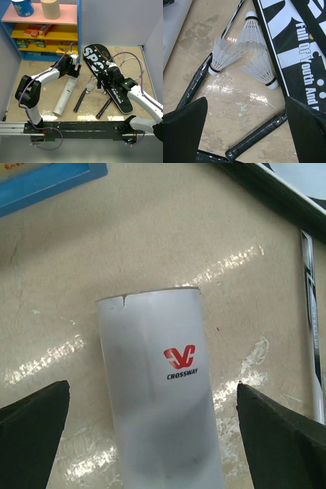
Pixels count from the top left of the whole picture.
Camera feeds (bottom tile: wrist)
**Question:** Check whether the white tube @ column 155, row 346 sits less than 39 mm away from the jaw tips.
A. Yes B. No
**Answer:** A

